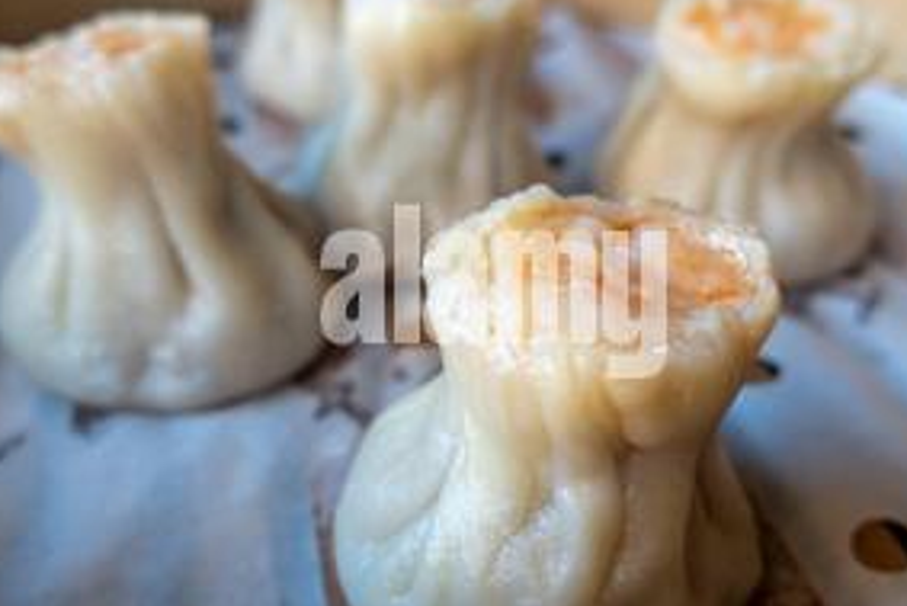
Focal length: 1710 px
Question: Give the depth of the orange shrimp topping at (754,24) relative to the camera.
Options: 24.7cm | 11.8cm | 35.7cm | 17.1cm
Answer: 24.7cm

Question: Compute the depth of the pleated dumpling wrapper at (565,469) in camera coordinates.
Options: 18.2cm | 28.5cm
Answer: 18.2cm

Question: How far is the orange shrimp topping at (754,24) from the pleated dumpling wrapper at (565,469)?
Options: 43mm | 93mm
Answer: 93mm

